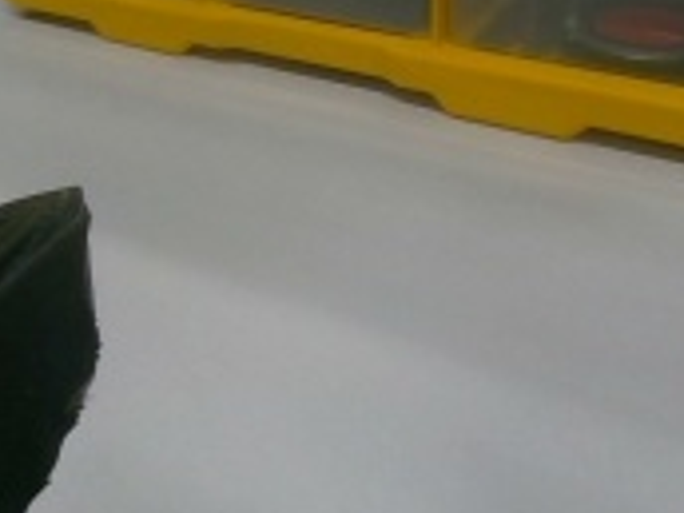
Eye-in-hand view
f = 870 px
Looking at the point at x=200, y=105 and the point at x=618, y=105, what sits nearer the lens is the point at x=618, y=105.
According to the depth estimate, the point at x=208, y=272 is 27.8 centimetres from the camera.
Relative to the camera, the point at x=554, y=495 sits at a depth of 20.3 centimetres.
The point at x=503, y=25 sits 32.6 centimetres from the camera.
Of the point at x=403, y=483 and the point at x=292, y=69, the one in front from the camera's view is the point at x=403, y=483.
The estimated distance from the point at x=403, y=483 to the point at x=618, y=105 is 16.8 centimetres.
